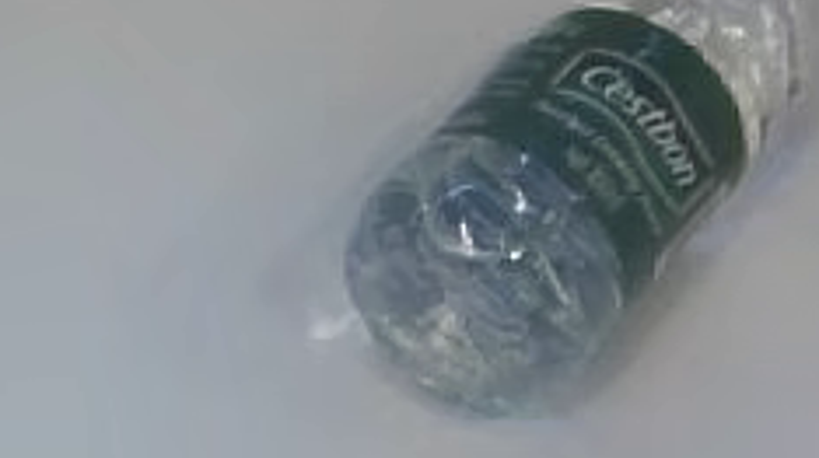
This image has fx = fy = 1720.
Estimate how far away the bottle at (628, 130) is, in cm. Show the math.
Real span ≈ 5.8 cm
Opposite edges: (518, 42), (717, 202)
Span in pixels = √((717 - 518)² + (202 - 42)²) = 255 px
Depth = focal length × real span / span in pixels = 1720 × 5.8 / 255 = 39.1 cm
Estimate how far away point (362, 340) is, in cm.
41.1
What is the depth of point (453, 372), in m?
0.39
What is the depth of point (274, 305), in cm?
41.7
